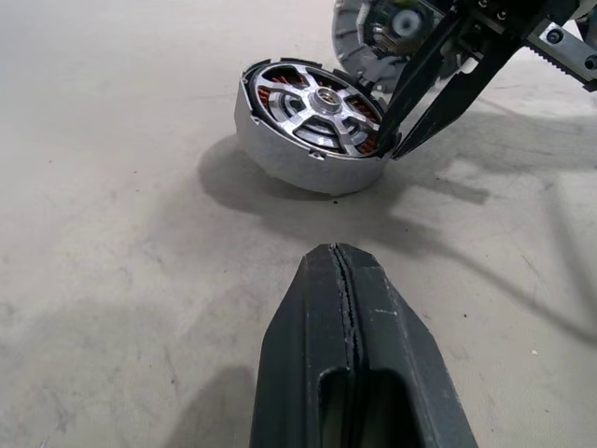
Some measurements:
camera depth of the grey finned lid at 348,42 = 0.22m
point 358,88 depth beyond the housing at 298,158 = 0.04m
point 394,318 camera range = 0.07m
larger camera distance point 220,420 or point 551,44 = point 551,44
point 535,240 camera depth = 0.18m
distance point 358,88 to point 394,318 = 0.18m
camera-to-point 242,334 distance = 0.15m
depth reading for point 531,197 = 0.20m
